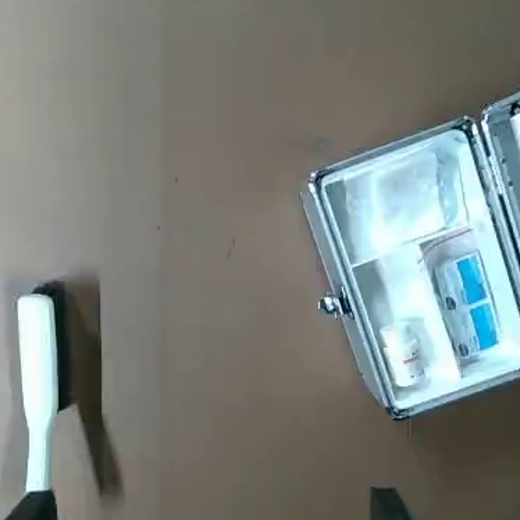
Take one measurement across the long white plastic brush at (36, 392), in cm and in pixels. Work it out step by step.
Physical size: about 4.0 cm
Edge pixels: (23, 393), (57, 391)
Apparent size = sqrt((57 - 23)^2 + (393 - 391)^2) = 34 px
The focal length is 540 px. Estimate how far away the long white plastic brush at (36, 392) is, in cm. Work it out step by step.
Distance = focal length * physical size / apparent size = 540 * 4.0 / 34 = 63.5 cm
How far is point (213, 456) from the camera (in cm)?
64.2
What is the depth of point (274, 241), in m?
0.611
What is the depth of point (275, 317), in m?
0.622
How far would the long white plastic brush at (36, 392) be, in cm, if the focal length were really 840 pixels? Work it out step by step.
Distance = focal length * physical size / apparent size = 840 * 4.0 / 34 = 98.8 cm
